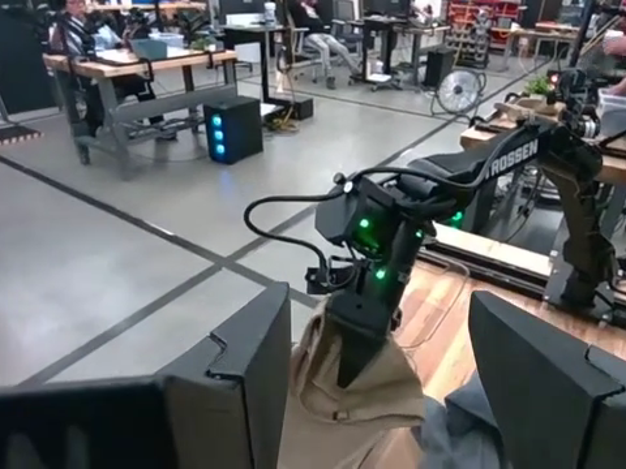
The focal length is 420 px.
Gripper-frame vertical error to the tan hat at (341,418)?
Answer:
Down 0.320 m.
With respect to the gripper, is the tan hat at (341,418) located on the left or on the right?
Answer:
Left.
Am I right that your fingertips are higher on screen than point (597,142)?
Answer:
No.
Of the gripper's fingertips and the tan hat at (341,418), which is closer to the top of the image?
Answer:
The gripper's fingertips.
